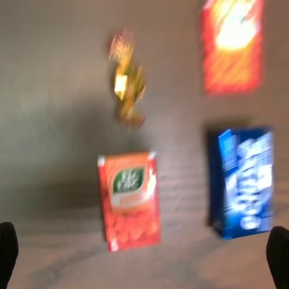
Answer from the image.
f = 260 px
Give me the depth of the blue pack @ 243,184.
Answer:
The blue pack @ 243,184 sits about 0.181 metres away.
Which way, and how far, should the hand shift sideways to be centered on the blue pack @ 243,184?
Answer:
Roughly 0.069 metres right for the blue pack @ 243,184.
